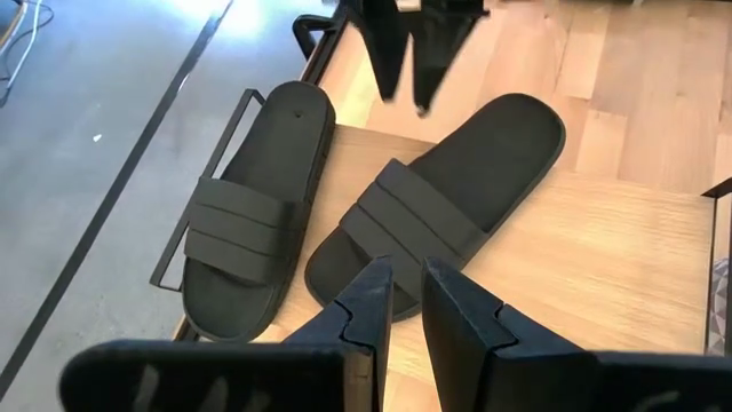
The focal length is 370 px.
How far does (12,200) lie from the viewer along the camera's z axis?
1.82 metres

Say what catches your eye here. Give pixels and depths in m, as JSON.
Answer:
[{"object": "black slide", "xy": [440, 206], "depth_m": 0.269}]

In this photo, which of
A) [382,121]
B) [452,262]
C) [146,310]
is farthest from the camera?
[146,310]

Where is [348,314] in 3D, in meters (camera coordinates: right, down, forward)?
(-0.004, 0.020, 0.071)

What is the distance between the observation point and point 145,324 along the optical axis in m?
1.45

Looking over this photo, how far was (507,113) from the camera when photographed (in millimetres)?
313

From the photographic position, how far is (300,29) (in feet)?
2.01

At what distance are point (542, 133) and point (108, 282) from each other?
1.80 meters

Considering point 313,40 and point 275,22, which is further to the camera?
point 275,22

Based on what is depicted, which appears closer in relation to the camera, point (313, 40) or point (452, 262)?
point (452, 262)

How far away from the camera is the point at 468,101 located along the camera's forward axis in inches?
20.69

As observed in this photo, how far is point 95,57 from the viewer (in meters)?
2.10

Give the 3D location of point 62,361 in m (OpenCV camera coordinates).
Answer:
(-1.215, 0.599, 1.449)

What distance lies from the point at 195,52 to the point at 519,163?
2.14 metres

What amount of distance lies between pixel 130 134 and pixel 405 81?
179.3 centimetres

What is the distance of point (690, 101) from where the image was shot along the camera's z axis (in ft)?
1.53

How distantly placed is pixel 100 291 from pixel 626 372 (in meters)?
1.92

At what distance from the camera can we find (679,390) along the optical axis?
3.5 centimetres
